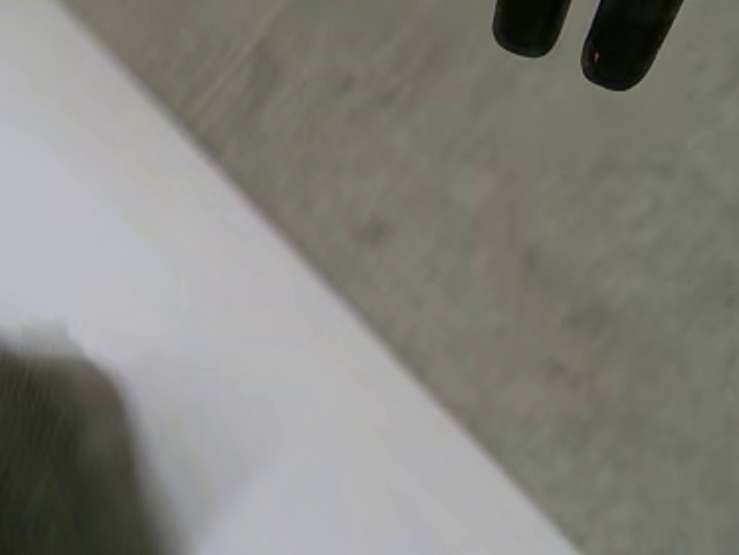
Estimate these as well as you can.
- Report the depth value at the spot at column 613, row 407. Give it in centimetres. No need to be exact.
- 71 centimetres or so.
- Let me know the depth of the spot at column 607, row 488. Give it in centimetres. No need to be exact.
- I'd say 73 centimetres.
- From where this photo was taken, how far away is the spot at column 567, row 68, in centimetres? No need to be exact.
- 65 centimetres.
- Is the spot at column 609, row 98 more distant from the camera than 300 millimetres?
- Yes.
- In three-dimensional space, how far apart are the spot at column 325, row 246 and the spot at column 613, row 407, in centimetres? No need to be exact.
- The distance is about 29 centimetres.
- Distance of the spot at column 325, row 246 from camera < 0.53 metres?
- No.
